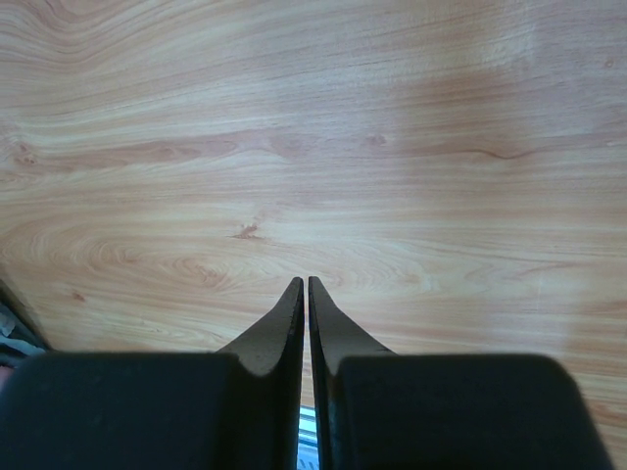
Question: What's the depth to the surface at (36, 296)?
1. 209 mm
2. 442 mm
3. 99 mm
4. 933 mm
Answer: 2.

Question: The surface at (326, 27) and the surface at (415, 301): which is further from the camera?
1. the surface at (326, 27)
2. the surface at (415, 301)
Answer: 2.

Question: How far is the surface at (326, 27) to the surface at (36, 296)?
1. 1503 mm
2. 831 mm
3. 2716 mm
4. 460 mm
Answer: 4.

